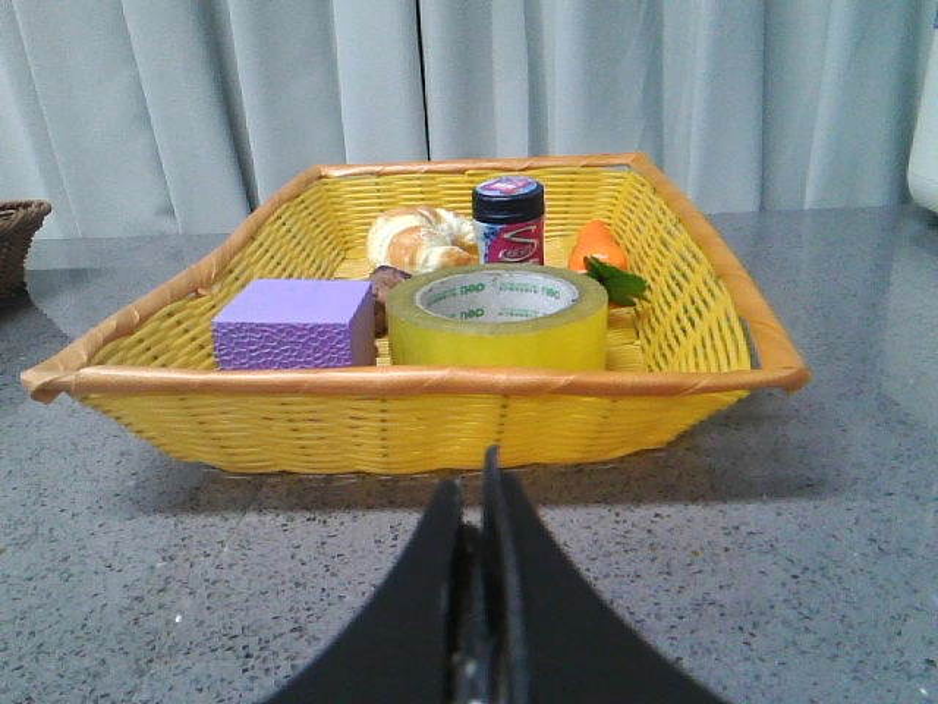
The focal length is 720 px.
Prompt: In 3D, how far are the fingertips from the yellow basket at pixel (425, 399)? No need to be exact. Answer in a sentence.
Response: The distance from the fingertips to the yellow basket at pixel (425, 399) is 16 centimetres.

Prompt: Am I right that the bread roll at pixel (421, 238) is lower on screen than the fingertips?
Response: No.

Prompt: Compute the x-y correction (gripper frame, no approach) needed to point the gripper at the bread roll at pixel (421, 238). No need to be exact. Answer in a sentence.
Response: To center the bread roll at pixel (421, 238) on the tool axis, the gripper moves 4 centimetres to the left and 4 centimetres down.

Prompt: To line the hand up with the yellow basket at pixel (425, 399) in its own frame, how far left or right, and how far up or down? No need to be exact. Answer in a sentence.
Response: The sideways and vertical offset from the gripper's axis to the yellow basket at pixel (425, 399) is 2 centimetres to the left and 5 centimetres down.

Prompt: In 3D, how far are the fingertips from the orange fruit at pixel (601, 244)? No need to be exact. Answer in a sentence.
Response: The distance from the fingertips to the orange fruit at pixel (601, 244) is 39 centimetres.

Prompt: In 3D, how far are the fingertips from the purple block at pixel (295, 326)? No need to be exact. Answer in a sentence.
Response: The distance from the fingertips to the purple block at pixel (295, 326) is 21 centimetres.

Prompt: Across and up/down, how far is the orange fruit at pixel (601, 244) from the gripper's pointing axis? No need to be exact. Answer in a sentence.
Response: Aligning the claw with the orange fruit at pixel (601, 244) in the end effector's frame takes 9 centimetres to the right and 4 centimetres down.

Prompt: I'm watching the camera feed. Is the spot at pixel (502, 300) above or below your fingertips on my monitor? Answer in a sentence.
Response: The spot at pixel (502, 300) appears above the fingertips in the shot.

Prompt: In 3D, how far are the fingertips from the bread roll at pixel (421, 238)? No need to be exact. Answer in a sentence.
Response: The distance from the fingertips to the bread roll at pixel (421, 238) is 40 centimetres.

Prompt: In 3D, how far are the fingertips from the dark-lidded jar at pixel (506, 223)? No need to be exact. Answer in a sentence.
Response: The distance from the fingertips to the dark-lidded jar at pixel (506, 223) is 36 centimetres.

